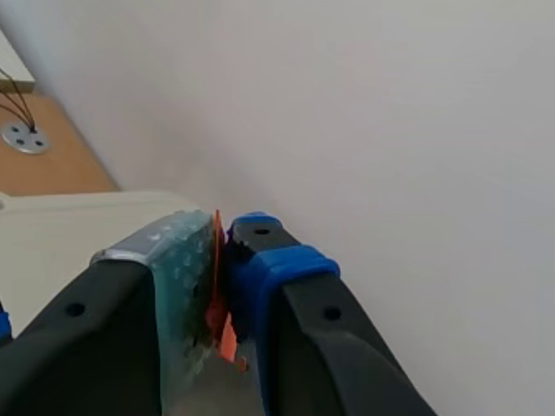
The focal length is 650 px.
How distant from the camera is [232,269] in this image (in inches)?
4.74

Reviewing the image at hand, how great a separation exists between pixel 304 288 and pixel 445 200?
593 mm

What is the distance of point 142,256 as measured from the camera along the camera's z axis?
0.340ft

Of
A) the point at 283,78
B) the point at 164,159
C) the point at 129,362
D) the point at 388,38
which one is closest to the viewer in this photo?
the point at 129,362

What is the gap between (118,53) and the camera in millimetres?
1004

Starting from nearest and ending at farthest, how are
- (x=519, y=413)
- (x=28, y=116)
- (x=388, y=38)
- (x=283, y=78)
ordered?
(x=519, y=413) → (x=388, y=38) → (x=283, y=78) → (x=28, y=116)

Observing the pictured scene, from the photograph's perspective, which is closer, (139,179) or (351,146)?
(351,146)

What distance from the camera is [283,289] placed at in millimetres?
99

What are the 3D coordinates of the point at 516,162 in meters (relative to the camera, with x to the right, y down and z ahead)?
(0.227, -0.043, 0.614)

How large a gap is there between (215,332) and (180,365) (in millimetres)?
13

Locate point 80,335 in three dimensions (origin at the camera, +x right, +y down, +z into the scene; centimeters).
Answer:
(-2.5, 1.6, 8.2)

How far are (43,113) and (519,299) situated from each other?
0.806 m

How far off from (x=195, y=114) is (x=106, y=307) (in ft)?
2.727

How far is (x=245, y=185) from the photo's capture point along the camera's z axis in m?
0.852

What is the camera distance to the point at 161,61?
941mm

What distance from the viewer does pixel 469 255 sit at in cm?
65.3

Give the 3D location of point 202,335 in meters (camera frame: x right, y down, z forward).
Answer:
(-0.014, 0.024, 0.124)

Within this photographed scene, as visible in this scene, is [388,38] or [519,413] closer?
[519,413]

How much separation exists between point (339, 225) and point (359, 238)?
0.031 metres

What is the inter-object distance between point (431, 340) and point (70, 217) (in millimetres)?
391

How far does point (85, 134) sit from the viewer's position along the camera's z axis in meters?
1.083

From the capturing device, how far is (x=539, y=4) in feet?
1.924

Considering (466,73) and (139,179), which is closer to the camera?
(466,73)
